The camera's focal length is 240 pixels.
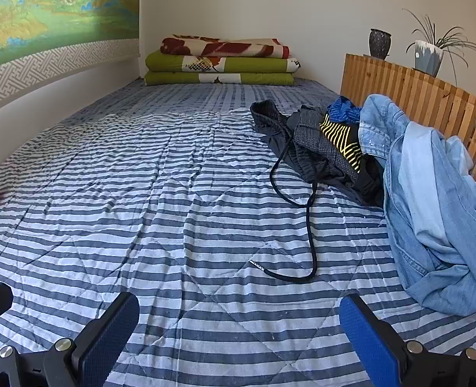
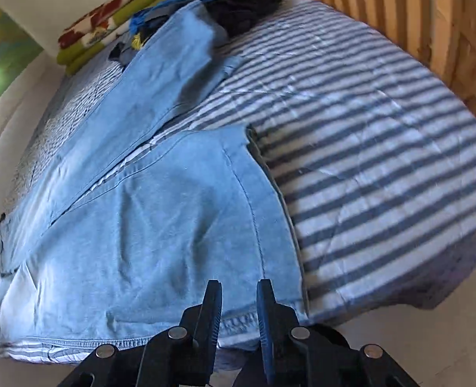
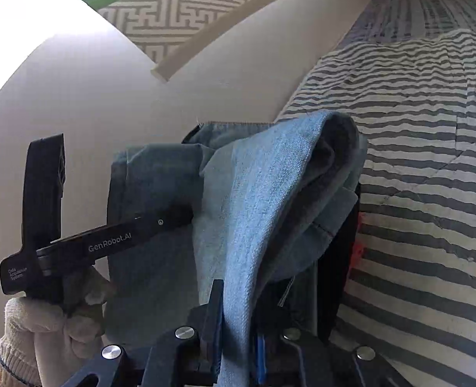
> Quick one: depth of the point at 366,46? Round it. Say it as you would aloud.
Forty-two centimetres
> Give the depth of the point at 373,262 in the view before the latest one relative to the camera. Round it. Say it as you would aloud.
Sixteen centimetres
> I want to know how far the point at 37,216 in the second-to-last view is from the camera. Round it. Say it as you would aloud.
Forty-three centimetres
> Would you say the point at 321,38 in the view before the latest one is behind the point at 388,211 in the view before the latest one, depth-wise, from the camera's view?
Yep
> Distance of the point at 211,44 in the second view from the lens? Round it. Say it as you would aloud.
Thirty-four centimetres
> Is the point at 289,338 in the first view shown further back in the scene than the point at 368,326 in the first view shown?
Yep
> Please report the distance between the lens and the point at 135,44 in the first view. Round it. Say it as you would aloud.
One hundred thirty-five centimetres
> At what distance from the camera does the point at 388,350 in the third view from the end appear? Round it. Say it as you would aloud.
Six centimetres
